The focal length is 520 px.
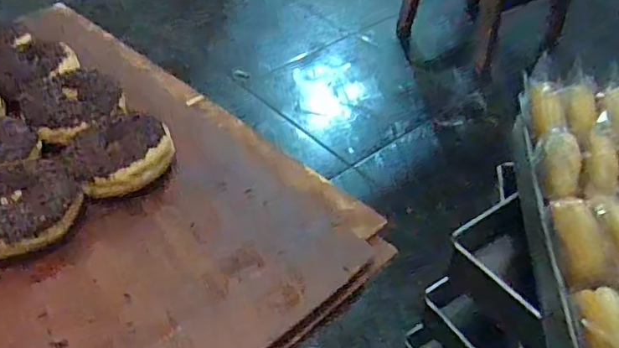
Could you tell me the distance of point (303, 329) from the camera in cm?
36.1

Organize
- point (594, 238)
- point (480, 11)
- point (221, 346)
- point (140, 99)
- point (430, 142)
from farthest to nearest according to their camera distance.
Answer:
1. point (480, 11)
2. point (430, 142)
3. point (140, 99)
4. point (594, 238)
5. point (221, 346)

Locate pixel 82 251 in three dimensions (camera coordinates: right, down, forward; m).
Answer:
(-0.181, 0.061, 0.395)

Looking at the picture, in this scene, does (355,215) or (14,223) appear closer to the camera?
(14,223)

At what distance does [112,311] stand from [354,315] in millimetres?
519

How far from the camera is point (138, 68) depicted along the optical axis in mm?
601

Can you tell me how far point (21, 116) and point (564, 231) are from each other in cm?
50.2

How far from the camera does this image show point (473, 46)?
1.533m

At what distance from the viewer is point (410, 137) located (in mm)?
1211

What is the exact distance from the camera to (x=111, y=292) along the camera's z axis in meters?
0.367

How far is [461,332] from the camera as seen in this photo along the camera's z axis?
0.617 m

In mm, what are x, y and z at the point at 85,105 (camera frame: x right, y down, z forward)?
(-218, -66, 494)

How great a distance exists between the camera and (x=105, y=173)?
1.386 feet

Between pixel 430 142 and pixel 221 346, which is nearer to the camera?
pixel 221 346

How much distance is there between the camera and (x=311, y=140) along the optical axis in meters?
1.228

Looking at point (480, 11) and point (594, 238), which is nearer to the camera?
point (594, 238)

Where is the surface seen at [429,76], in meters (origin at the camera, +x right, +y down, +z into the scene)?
(0.330, -0.266, 1.500)

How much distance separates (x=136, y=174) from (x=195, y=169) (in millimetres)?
60

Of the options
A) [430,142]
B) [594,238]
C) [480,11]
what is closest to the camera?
[594,238]

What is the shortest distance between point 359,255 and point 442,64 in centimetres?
120.1

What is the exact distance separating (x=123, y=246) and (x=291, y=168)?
6.59 inches

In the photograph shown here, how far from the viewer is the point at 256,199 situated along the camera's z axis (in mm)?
448

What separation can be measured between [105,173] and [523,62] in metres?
1.386
